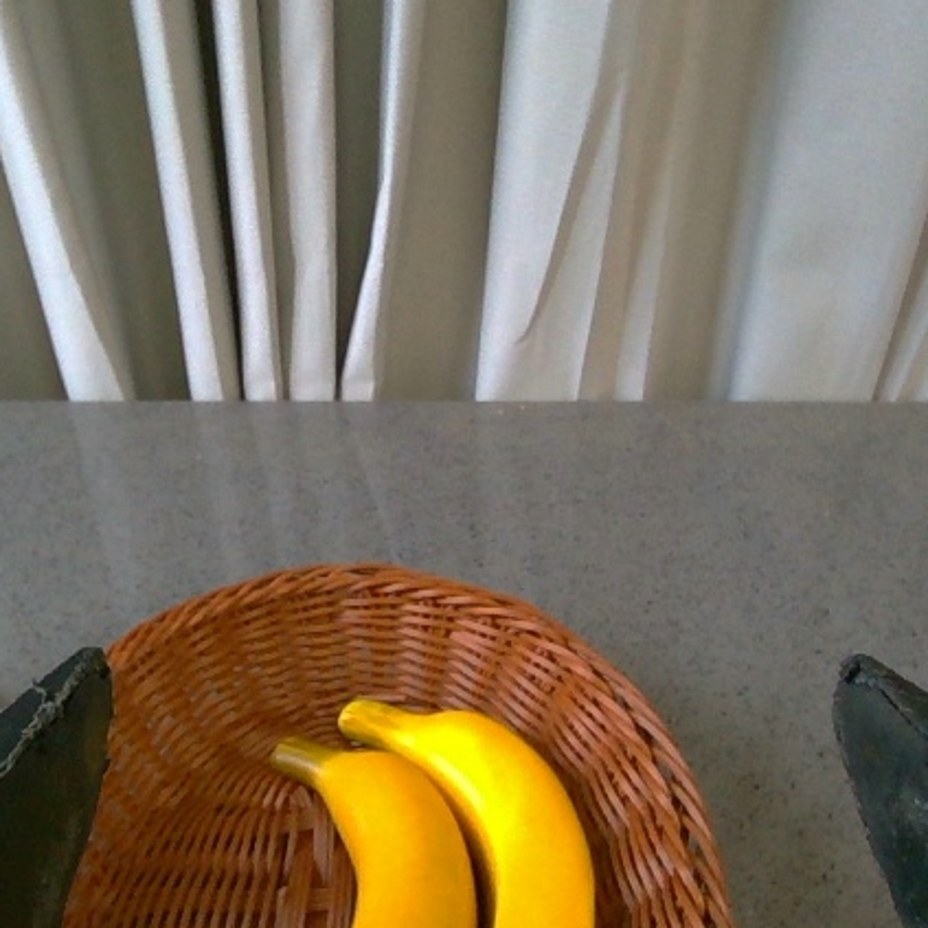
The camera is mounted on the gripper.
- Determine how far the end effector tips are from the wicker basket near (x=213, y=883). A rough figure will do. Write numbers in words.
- Two hundred sixty-five millimetres.
